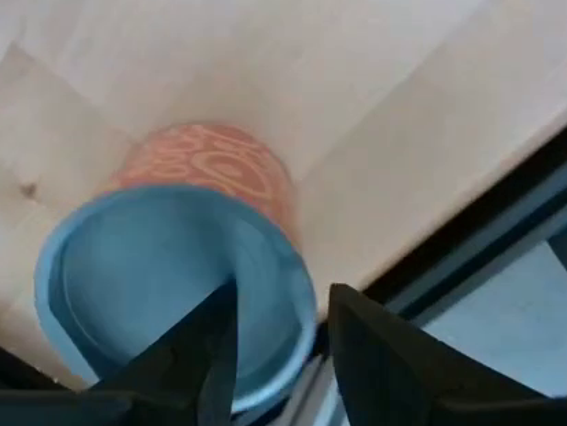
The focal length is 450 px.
Query: A crop window is centered on the orange-labelled can at (x=195, y=232). To re-center it on the black frame rail at (x=483, y=232), which way should it slide, left or right?
Result: right
Query: If the black frame rail at (x=483, y=232) were reflected across the gripper in the camera view, which side of the gripper would it end up on, right or left?
Result: left
Query: To get the black frame rail at (x=483, y=232) sharp after focusing on the orange-labelled can at (x=195, y=232), would the focus have to move closer in?
Result: no
Query: If the camera were focused on the black frame rail at (x=483, y=232), would switching to the orange-labelled can at (x=195, y=232) mean focusing farther away?
Result: no
Query: If I pad the canvas so the orange-labelled can at (x=195, y=232) ends up centred, which side needs the extra padding, right or left?
Result: left
